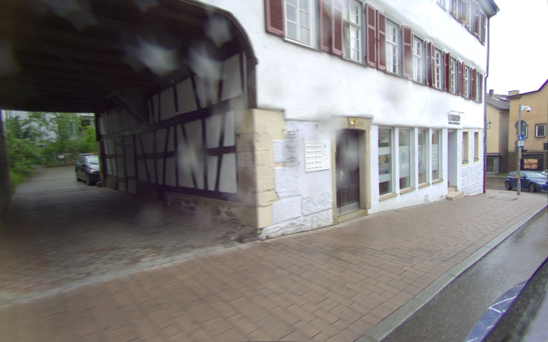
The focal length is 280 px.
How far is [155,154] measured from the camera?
8910 millimetres

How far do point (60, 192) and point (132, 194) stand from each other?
3969mm

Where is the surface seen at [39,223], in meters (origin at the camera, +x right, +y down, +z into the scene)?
(-5.38, 1.25, 6.60)

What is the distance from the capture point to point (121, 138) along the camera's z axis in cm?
1148

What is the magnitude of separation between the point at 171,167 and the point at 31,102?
6624mm

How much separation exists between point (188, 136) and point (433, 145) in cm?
955

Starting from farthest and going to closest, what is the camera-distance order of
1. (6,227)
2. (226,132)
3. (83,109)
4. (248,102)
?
(83,109)
(6,227)
(226,132)
(248,102)

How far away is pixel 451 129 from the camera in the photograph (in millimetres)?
12621

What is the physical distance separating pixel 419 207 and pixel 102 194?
1181cm

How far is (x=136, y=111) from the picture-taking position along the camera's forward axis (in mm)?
9121

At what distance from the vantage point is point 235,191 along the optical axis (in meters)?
5.82

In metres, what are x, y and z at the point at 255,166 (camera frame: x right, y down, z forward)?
(-0.27, -0.02, 5.13)

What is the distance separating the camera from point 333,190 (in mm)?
6622

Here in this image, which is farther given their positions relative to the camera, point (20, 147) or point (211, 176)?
point (20, 147)

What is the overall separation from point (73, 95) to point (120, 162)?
11.5 feet

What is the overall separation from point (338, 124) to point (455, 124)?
8.50 metres

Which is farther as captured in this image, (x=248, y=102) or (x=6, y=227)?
(x=6, y=227)

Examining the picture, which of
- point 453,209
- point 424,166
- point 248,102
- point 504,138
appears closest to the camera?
point 248,102

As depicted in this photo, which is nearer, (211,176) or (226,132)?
(226,132)

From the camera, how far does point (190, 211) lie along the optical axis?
7301mm

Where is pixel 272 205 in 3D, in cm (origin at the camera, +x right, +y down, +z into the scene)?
(4, 70, 536)

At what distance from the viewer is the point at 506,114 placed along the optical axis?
3714 centimetres

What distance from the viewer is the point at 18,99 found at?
9329 millimetres
